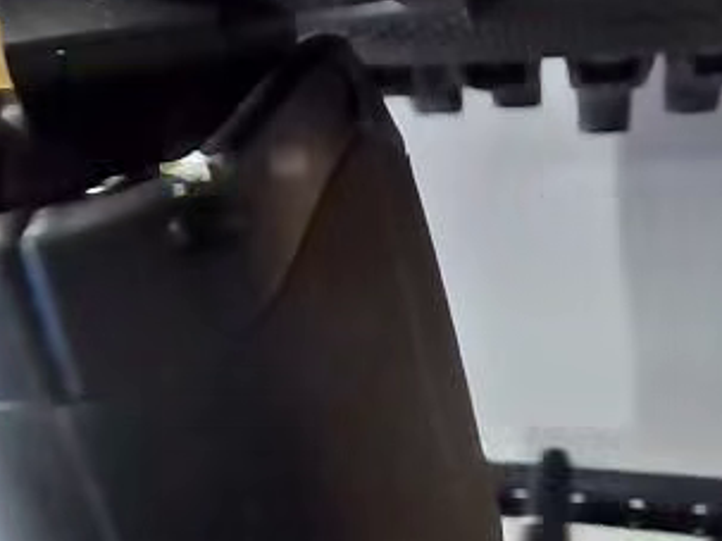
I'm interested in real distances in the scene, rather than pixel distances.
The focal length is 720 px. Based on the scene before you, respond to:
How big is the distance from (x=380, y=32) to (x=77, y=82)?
1.18 inches

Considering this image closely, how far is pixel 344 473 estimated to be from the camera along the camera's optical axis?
0.07 m

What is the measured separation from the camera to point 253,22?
0.07m

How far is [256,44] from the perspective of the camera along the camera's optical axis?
0.07 meters

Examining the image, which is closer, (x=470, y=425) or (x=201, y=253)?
(x=201, y=253)

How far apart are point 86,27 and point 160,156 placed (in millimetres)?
13

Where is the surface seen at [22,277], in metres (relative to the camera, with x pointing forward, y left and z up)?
(0.058, 0.024, 0.000)

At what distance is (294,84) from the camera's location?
2.65 inches

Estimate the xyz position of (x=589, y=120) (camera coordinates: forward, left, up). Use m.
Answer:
(0.108, -0.036, 0.023)

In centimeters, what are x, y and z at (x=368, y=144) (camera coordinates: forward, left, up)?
(7.4, -0.1, 1.3)

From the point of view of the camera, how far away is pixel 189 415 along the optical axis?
6.4 centimetres

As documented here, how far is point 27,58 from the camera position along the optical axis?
2.72 inches

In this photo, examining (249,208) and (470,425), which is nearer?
(249,208)

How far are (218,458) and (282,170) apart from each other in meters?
0.02

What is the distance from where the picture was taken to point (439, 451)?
0.271 ft

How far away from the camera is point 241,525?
0.07 m

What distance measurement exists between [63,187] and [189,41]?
17 millimetres

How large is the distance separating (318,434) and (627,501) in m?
0.69

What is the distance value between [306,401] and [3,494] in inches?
1.02

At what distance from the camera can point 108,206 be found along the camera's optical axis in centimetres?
5.6
